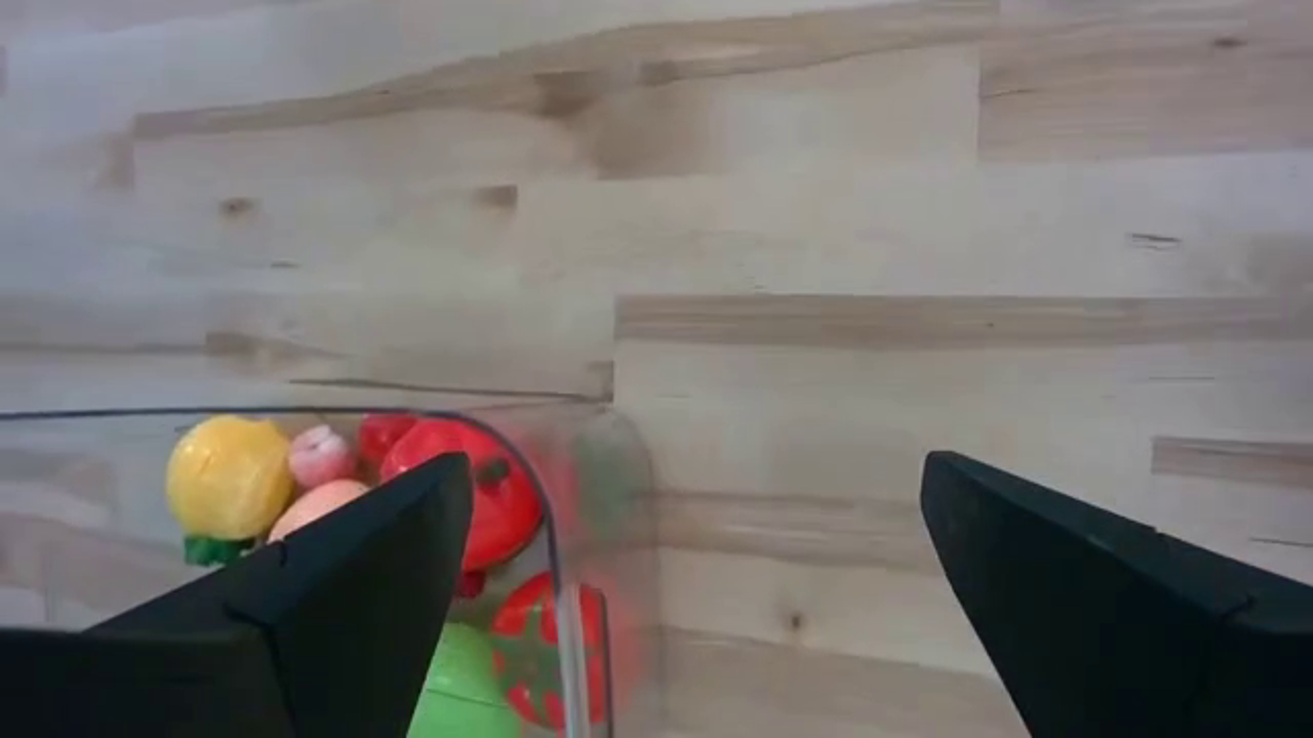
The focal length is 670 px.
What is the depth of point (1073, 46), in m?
0.21
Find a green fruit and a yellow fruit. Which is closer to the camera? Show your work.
Green fruit: at (462, 708), depth: about 24.8 cm
Yellow fruit: at (230, 474), depth: about 27.7 cm
Compare the depths: 24.8 < 27.7
Closer: green fruit
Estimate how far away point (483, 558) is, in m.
0.24
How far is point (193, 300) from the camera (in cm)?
33.4
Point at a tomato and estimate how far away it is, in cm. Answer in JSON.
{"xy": [507, 509], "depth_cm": 23.5}
